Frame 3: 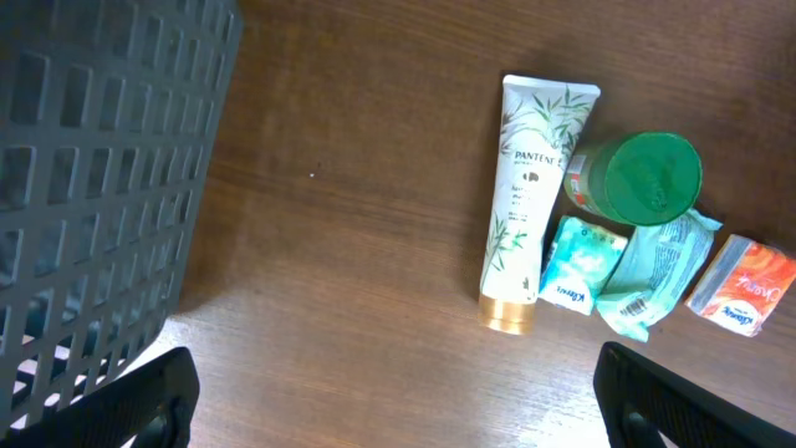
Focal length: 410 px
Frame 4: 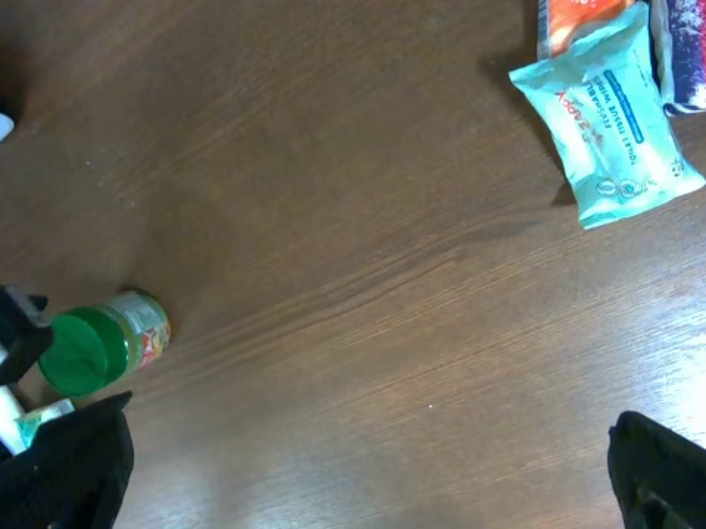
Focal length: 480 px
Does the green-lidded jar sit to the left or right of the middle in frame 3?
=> right
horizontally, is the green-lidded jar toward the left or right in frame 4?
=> left
